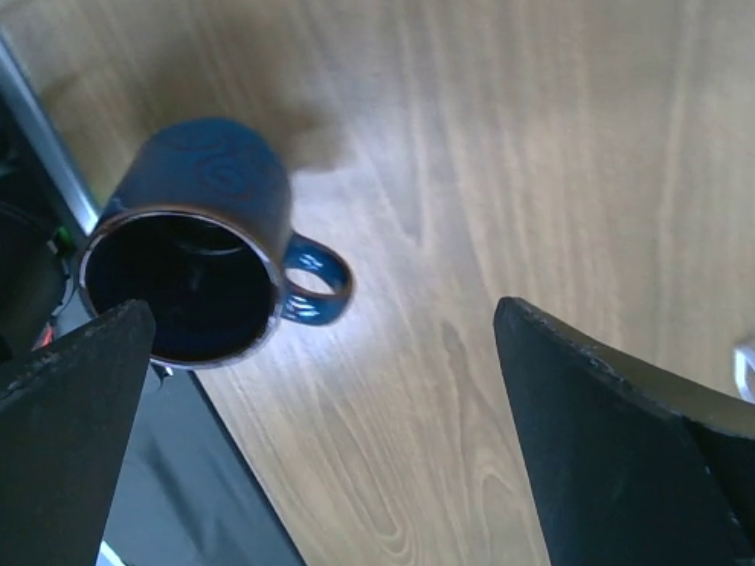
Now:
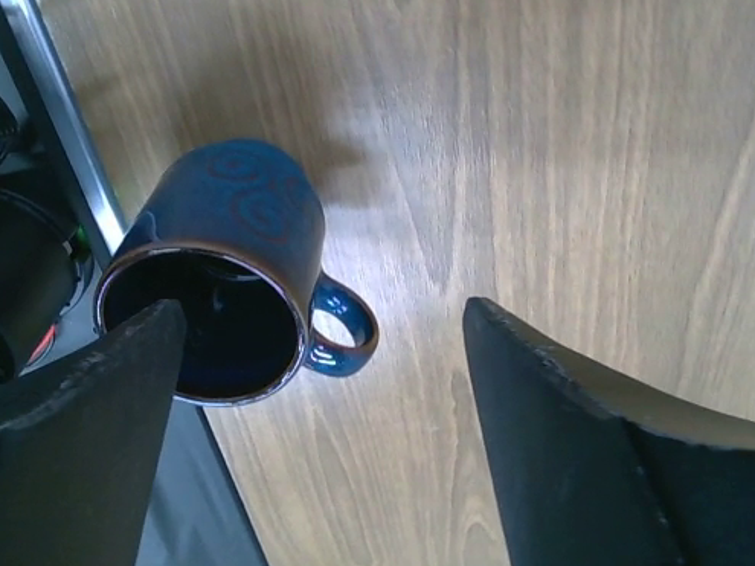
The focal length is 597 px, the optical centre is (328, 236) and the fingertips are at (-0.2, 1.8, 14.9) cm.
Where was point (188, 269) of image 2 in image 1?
[161, 242]
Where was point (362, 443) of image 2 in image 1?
[366, 408]
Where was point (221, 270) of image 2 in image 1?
[192, 244]
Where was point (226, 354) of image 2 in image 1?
[211, 320]
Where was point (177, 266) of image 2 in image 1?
[150, 239]
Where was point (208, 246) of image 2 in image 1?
[175, 208]
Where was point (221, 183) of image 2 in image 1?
[184, 154]
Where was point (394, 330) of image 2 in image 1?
[378, 289]
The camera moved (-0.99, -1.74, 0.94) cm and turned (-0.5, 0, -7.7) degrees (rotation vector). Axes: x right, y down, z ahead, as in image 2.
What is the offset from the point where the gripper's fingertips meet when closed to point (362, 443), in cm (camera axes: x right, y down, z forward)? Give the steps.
Same point in image 1: (366, 408)
Lens distortion: small
With the camera's turn undone = (366, 408) rotated by (0.5, 0, 7.7) degrees = (343, 406)
Parallax in y = 406 − 443 = -37 px
Pixels from centre = 406 − 236 = 170 px
Depth = (focal length × move down − pixels from centre × move ahead) / parallax = (597 × (-1.74) − 170 × 0.94) / (-37) = (-1038.78 − 159.8) / (-37) = -1198.58 / (-37) = 32.4 cm
Right of the camera = (x − centre x) × depth / focal length = (362 − 328) × 32.4 / 597 = 1.8 cm
Down from the camera = (y − centre y) × depth / focal length = (443 − 236) × 32.4 / 597 = 11.2 cm
From the fingertips = (right, down, depth) − fingertips = (1.8, 11.2, 32.4) − (-0.2, 1.8, 14.9) = (2.0, 9.4, 17.5) cm
Between the fingers? no
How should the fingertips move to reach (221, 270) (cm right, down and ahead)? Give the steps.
Same point in image 1: (192, 244)
Lens distortion: small
With the camera's turn undone = (192, 244) rotated by (0.5, 0, 7.7) degrees = (192, 221)
Parallax in y = 221 − 270 = -49 px
Pixels from centre = 221 − 236 = -15 px
Depth = (focal length × move down − pixels from centre × move ahead) / parallax = (597 × (-1.74) − (-15) × 0.94) / (-49) = (-1038.78 − (-14.1)) / (-49) = -1024.68 / (-49) = 20.9 cm
Right of the camera = (x − centre x) × depth / focal length = (221 − 328) × 20.9 / 597 = -3.7 cm
Down from the camera = (y − centre y) × depth / focal length = (270 − 236) × 20.9 / 597 = 1.2 cm
From the fingertips = (right, down, depth) − fingertips = (-3.7, 1.2, 20.9) − (-0.2, 1.8, 14.9) = (-3.5, -0.6, 6.0) cm
Between the fingers? no
